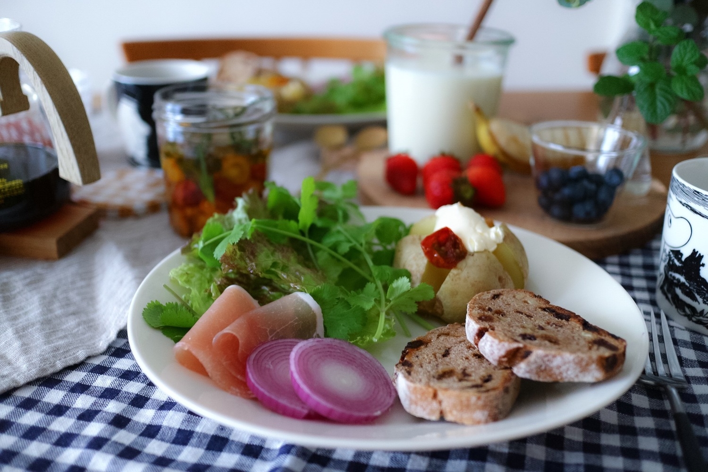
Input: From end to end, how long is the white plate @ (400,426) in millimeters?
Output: 229
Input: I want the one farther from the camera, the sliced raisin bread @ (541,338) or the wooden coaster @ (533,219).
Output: wooden coaster
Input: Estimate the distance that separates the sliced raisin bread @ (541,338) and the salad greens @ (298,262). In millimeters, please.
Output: 157
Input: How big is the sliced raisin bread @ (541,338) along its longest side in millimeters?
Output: 77
